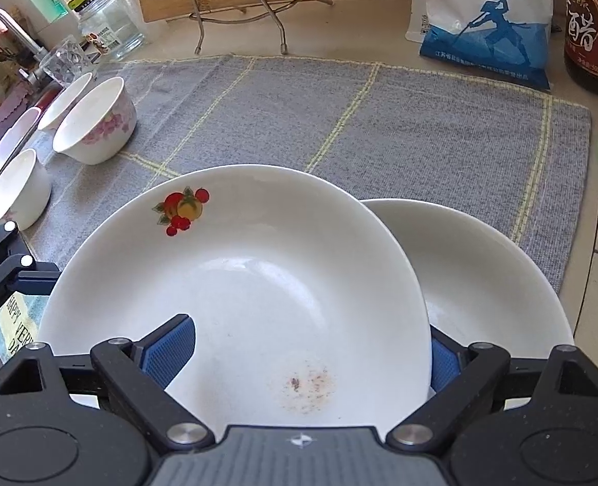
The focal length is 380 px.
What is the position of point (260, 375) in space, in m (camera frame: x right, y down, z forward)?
(-0.016, 0.056, 0.154)

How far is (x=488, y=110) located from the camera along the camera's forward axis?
0.768 ft

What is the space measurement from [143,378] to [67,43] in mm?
666

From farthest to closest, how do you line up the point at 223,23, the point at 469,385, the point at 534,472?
the point at 223,23 → the point at 469,385 → the point at 534,472

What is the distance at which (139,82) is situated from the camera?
1.519 ft

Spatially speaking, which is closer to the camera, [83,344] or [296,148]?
[83,344]

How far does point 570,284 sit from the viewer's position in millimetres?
164

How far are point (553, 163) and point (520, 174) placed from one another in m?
0.026

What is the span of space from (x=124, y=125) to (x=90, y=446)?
385 mm

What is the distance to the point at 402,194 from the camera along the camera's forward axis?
0.751 feet

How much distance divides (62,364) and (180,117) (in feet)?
1.114

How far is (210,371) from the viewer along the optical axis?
0.157 m

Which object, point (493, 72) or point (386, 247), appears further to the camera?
point (493, 72)

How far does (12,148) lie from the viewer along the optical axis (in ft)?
2.365

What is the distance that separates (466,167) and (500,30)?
0.112 metres

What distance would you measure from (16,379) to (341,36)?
384mm

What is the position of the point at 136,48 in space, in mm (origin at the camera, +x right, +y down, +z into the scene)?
(-287, -339, 565)

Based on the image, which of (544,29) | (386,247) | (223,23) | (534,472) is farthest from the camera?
(223,23)

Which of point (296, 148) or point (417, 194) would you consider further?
point (296, 148)

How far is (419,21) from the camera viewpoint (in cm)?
29.8

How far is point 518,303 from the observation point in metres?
0.129

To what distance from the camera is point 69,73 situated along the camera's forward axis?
0.523 m

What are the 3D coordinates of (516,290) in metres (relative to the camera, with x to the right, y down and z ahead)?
(0.083, 0.019, 0.129)
